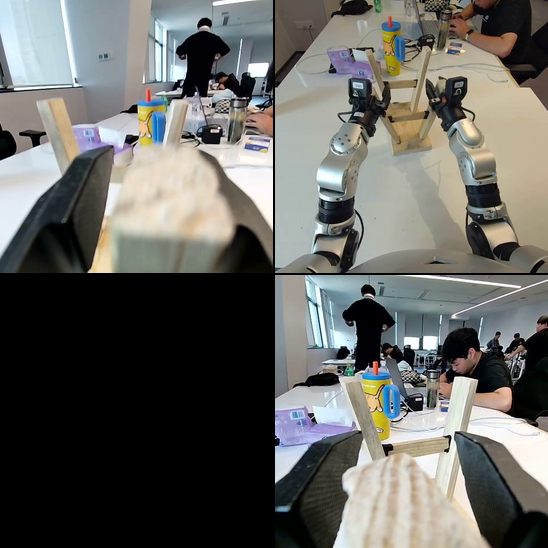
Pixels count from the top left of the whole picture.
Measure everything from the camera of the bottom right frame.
Q1. Find which of the point at (466, 420) and the point at (489, 385) lies farther from the camera. Tell me briefly.
A1. That's the point at (489, 385).

Q2. Camera-to-point at (372, 451) range, in mm? Tell me briefly.
A2. About 177 mm.

Q3. Compare the depth of the point at (276, 473) and the point at (450, 448); which is closer to the camera? Tell me briefly.
A3. The point at (450, 448), by the look of it.

Q4. What's the 3D distance the point at (276, 473) to the point at (372, 451), in mm? Tell me briefly.
A4. Roughly 369 mm.

Q5. The point at (426, 415) and the point at (489, 385): distance, in mm? Tell me briefly.
A5. That's roughly 425 mm.

Q6. How far away from the viewer does the point at (426, 415) sit, in mm? Tell me briefly.
A6. I'd estimate 770 mm.

